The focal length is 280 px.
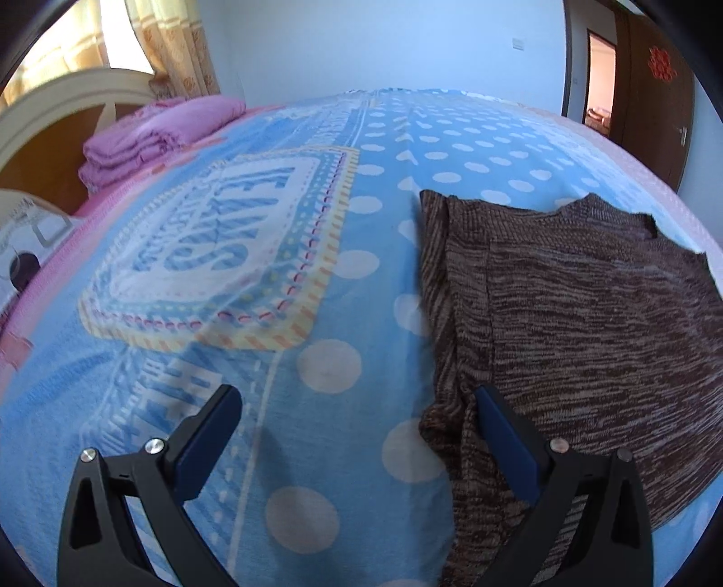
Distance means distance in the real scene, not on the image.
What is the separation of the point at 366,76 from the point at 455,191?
1.889m

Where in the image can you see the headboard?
(58,100)

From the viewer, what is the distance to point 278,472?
96 mm

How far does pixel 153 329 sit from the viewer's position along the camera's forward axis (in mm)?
153

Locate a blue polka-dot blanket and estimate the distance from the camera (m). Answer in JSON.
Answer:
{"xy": [344, 280], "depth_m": 0.164}

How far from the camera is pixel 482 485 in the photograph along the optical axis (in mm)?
81

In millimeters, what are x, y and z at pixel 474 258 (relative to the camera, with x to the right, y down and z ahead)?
(75, -31, 159)

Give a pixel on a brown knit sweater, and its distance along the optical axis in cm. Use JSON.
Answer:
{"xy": [588, 316], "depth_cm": 12.2}

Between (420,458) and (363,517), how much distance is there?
0.033 metres

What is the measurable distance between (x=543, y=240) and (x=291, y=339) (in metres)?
0.186

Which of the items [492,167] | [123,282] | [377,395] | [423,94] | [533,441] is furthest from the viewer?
[423,94]

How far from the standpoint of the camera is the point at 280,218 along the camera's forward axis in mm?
218

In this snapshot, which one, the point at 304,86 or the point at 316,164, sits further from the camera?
the point at 304,86

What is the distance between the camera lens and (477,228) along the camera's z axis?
17.5cm

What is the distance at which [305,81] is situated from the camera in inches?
57.16

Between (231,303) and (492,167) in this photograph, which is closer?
(231,303)

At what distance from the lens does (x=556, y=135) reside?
16.29 inches

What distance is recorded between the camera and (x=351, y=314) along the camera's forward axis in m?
0.147

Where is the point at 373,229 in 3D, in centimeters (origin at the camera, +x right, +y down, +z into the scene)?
(1.5, -5.7, 19.5)

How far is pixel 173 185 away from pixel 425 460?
0.474 m
